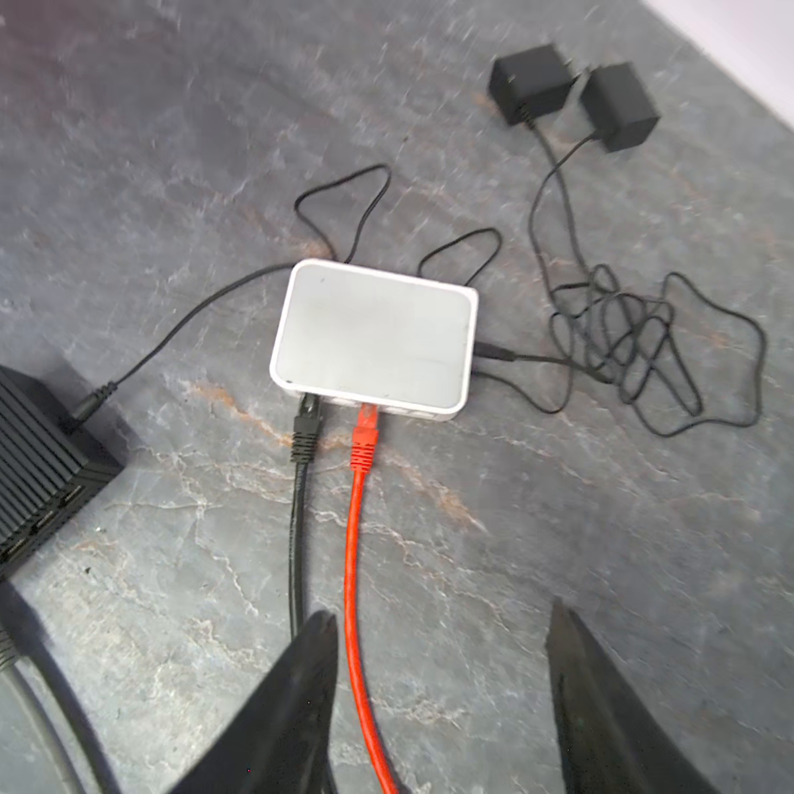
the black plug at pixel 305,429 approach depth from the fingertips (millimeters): 135
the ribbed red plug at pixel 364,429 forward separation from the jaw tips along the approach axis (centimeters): 14.0
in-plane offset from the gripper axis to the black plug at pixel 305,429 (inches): left by 2.7, down by 1.5
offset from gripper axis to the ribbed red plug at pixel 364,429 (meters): left by 0.039, down by 0.040
